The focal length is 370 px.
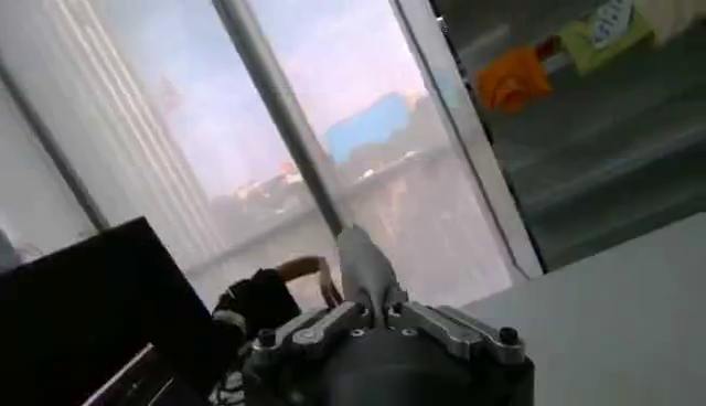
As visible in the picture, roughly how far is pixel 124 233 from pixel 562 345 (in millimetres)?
671

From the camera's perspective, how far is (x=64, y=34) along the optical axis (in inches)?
71.72

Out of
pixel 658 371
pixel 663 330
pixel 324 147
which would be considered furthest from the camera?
pixel 324 147

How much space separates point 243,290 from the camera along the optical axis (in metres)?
1.682

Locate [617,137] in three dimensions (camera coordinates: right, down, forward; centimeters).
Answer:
(90.6, -24.2, 124.2)

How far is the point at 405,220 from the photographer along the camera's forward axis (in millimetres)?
1800

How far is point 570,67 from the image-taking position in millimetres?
1037

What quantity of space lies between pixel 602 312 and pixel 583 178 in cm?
74.1

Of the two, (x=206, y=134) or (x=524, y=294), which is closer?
(x=524, y=294)

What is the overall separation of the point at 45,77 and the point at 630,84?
2.710m

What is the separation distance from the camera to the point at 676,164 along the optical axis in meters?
1.359

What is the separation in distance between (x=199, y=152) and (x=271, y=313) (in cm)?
91.0

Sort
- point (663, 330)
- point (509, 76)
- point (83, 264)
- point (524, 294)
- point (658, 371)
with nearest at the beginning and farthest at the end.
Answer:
1. point (658, 371)
2. point (663, 330)
3. point (83, 264)
4. point (524, 294)
5. point (509, 76)

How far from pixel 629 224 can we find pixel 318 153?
135.1 cm

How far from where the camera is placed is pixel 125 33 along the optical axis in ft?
5.834

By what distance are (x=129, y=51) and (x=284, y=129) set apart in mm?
868

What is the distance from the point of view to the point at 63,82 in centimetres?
188.4

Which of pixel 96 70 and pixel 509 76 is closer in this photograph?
pixel 509 76

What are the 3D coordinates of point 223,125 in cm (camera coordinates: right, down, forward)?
(-66.2, -41.7, 183.8)

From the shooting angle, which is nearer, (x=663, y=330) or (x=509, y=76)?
(x=663, y=330)

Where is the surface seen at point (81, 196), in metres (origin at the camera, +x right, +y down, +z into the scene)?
(-1.523, -0.060, 2.011)

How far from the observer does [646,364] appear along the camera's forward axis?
1.255ft

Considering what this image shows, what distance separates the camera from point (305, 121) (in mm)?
1775
